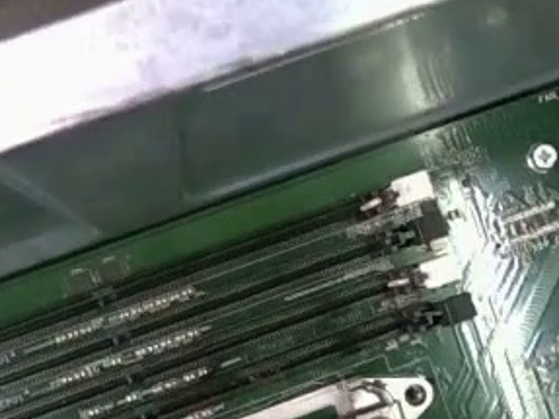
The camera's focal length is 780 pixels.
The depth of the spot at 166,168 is 13.7 centimetres.
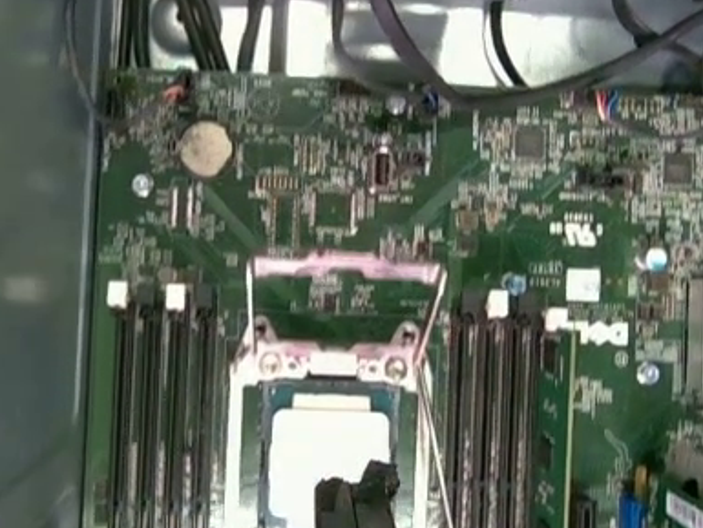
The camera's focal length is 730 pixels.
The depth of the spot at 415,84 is 27.7 centimetres.
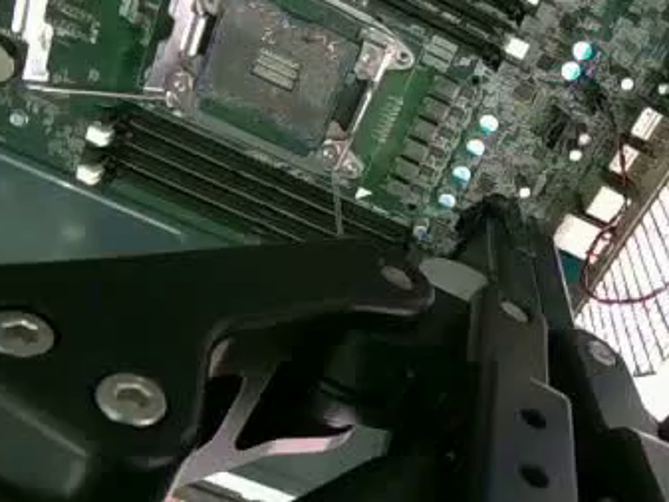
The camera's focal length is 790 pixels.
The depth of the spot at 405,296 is 11.5 centimetres.
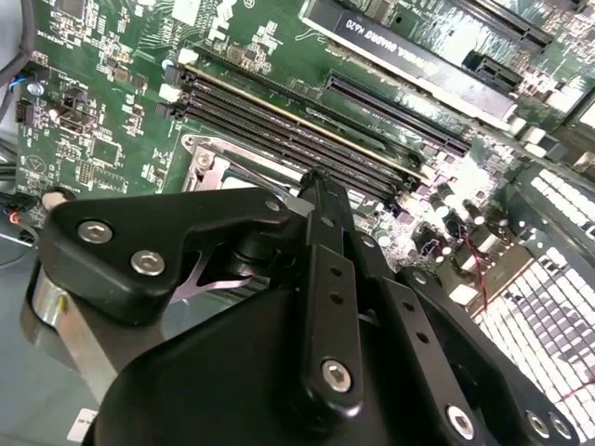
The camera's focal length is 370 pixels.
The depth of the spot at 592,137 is 18.9 centimetres.
